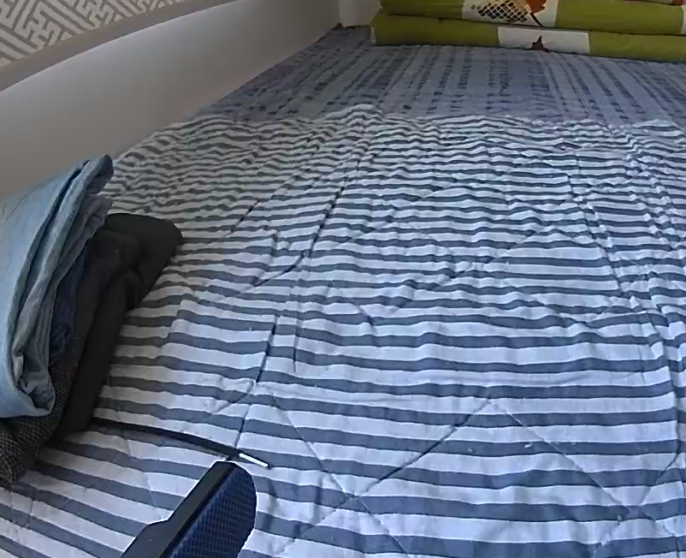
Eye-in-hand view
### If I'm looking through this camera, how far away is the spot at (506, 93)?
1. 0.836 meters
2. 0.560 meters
1. 0.836 meters

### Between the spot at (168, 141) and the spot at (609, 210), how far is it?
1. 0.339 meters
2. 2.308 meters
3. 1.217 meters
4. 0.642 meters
4. 0.642 meters

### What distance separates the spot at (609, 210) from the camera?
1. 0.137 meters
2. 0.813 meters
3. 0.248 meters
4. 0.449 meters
4. 0.449 meters

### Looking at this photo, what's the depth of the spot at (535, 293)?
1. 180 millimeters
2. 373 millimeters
2. 373 millimeters

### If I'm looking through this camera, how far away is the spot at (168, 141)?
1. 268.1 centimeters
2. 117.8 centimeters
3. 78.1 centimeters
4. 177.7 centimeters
3. 78.1 centimeters

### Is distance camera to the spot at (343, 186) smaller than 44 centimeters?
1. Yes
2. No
2. No

